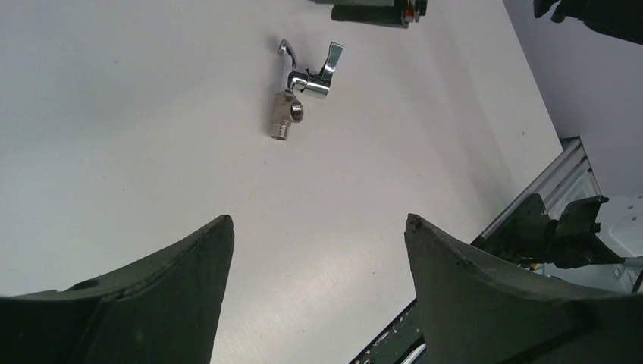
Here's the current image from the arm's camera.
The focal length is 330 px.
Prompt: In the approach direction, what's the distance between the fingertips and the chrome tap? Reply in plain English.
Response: Estimated 25.1 centimetres.

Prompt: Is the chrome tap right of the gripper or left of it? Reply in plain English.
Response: Left, as far as I can tell.

